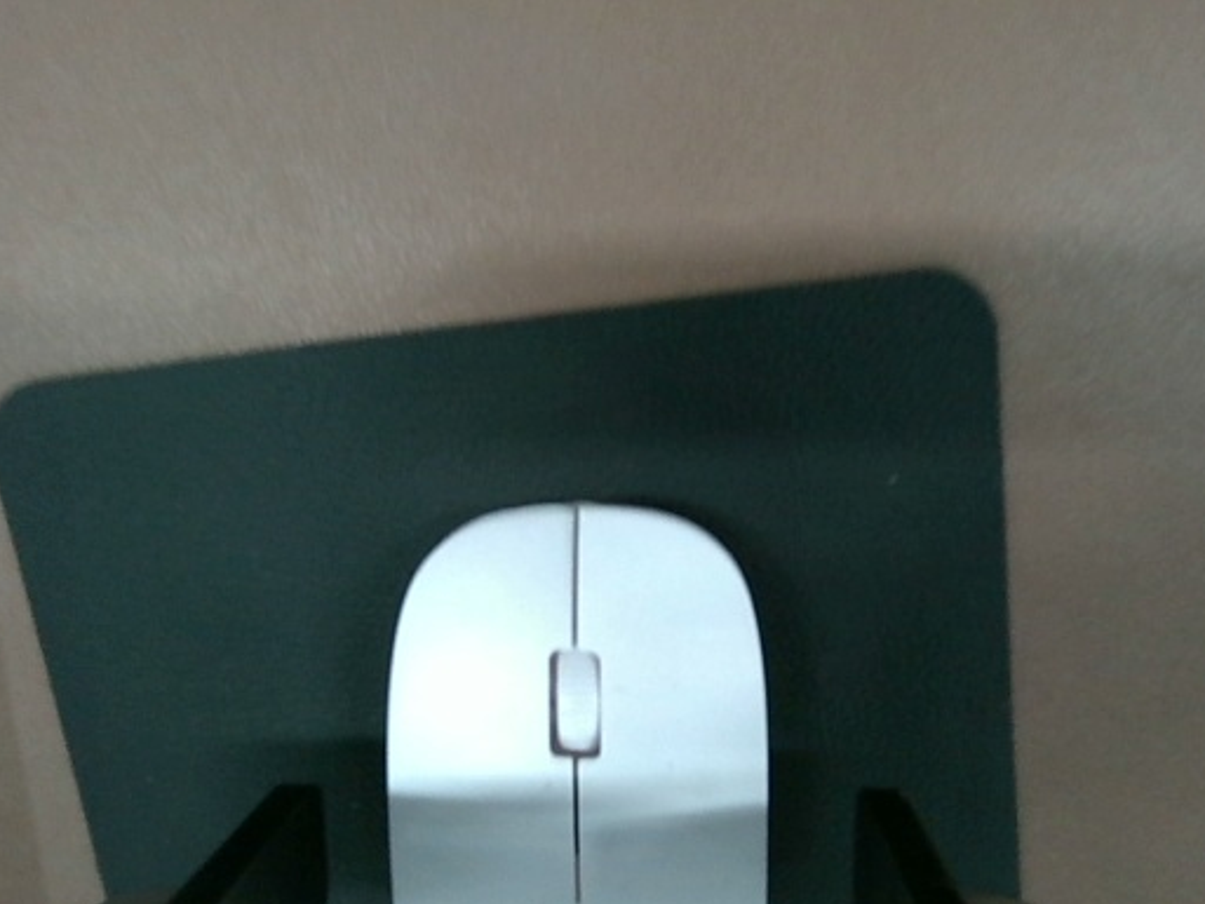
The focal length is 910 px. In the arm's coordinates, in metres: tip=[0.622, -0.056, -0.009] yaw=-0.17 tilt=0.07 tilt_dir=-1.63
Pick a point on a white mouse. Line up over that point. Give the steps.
White mouse: at (579, 719)
Spot straight below the gripper: (589, 840)
Error right in the image ≈ 0.000 m
Error up in the image ≈ 0.034 m
Image right, in the arm's axes = (cos(yaw), sin(yaw)) = (cos(-0.17), sin(-0.17)) = (0.986, -0.169)
Image up, in the arm's axes = (-sin(yaw), cos(yaw)) = (0.169, 0.986)
Move = error right × image right + error up × image up = 0.000 × (0.986, -0.169) + 0.034 × (0.169, 0.986) = (0.006, 0.034) m
Target = tip + move = (0.622, -0.056) + (0.006, 0.034) = (0.628, -0.022) m
Distance to move = √(0.006² + 0.034²) = 0.035 m
Lined up before the move (within 0.02 m)? 0.035 ≥ 0.02, so no
